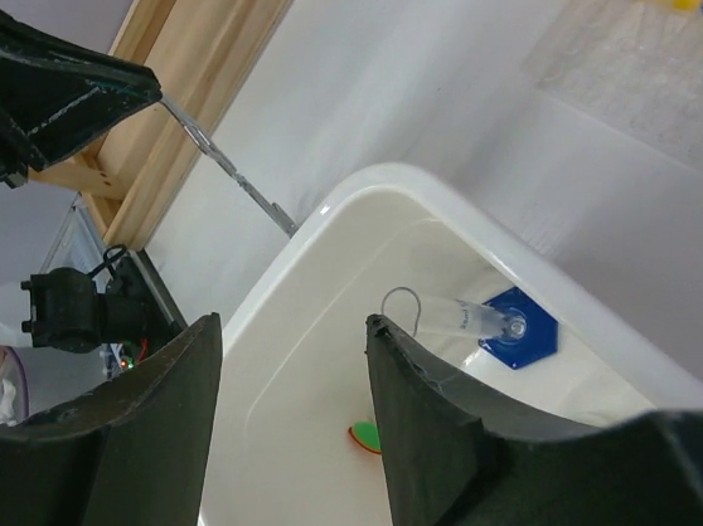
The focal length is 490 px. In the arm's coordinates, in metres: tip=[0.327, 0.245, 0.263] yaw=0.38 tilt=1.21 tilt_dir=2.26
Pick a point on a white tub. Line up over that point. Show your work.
White tub: pixel (295, 498)
Going straight down, the gripper lands at: (521, 349)
Error right in the image ≈ -0.129 m
Error up in the image ≈ -0.097 m
Image right, in the arm's axes = (cos(yaw), sin(yaw)) = (cos(0.38), sin(0.38)) = (0.929, 0.371)
Image up, in the arm's axes = (-sin(yaw), cos(yaw)) = (-0.371, 0.929)
Move = error right × image right + error up × image up = -0.129 × (0.929, 0.371) + (-0.097) × (-0.371, 0.929) = (-0.084, -0.138) m
Goal = tip + move = (0.327, 0.245) + (-0.084, -0.138) = (0.243, 0.107) m
Distance to move = √((-0.084)² + (-0.138)²) = 0.162 m
Already lined up (within 0.02 m)? 0.162 ≥ 0.02, so no
